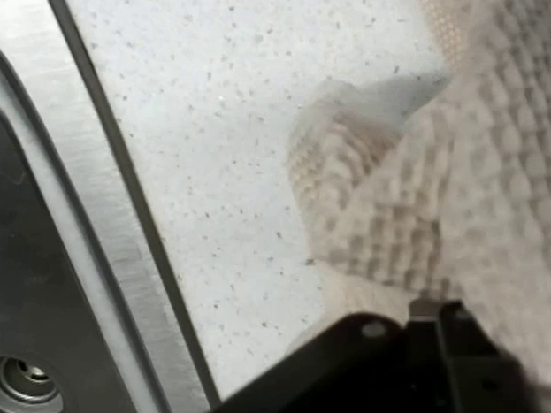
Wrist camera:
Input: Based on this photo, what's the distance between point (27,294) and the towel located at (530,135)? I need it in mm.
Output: 463 mm
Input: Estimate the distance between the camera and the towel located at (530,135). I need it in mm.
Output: 122 mm
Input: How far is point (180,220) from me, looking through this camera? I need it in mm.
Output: 332 mm
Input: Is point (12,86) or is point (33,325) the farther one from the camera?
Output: point (33,325)
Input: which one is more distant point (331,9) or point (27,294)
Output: point (27,294)
